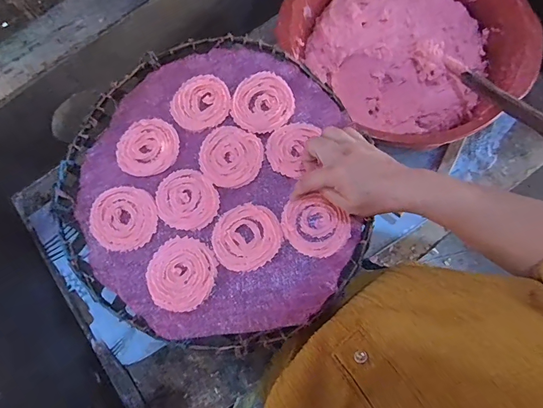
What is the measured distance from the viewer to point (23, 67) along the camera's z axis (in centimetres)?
66.5

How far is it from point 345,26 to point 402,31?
0.305 feet

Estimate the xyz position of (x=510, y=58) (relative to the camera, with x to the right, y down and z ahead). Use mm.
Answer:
(359, -219, 557)

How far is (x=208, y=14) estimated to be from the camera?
25.71 inches

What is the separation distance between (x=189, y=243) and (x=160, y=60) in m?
0.247

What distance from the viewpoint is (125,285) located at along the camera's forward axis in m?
0.443

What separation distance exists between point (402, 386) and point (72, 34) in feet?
2.453

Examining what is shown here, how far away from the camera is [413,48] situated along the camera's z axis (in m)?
0.598

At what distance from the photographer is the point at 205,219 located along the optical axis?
1.484ft

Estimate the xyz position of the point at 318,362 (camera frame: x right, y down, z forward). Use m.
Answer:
(0.042, 0.140, 0.327)

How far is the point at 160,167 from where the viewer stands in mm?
471

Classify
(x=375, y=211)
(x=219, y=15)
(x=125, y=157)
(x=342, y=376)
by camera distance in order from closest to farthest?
(x=342, y=376) < (x=375, y=211) < (x=125, y=157) < (x=219, y=15)

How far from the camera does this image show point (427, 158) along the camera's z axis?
64.4cm

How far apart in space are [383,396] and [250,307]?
0.176 meters

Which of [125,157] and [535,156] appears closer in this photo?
[125,157]

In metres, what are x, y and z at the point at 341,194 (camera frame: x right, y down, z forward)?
(0.072, -0.010, 0.379)

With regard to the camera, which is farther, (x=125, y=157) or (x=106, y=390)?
(x=106, y=390)

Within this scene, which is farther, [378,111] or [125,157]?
[378,111]

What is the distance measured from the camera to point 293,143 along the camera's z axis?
45.4 cm

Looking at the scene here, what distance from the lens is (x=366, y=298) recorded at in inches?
14.38

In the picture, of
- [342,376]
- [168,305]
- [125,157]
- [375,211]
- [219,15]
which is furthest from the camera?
[219,15]

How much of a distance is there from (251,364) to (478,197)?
430 mm

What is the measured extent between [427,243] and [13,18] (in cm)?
82.6
